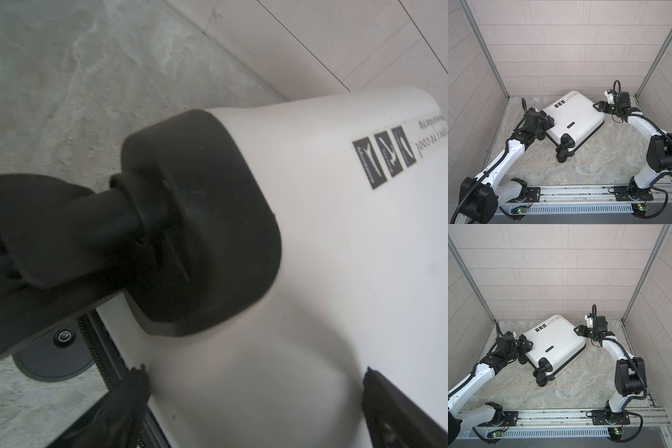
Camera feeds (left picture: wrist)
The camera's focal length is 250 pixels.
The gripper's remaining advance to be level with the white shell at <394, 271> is 4.6 centimetres.
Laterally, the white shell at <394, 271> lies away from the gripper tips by 7.3 centimetres to the right.
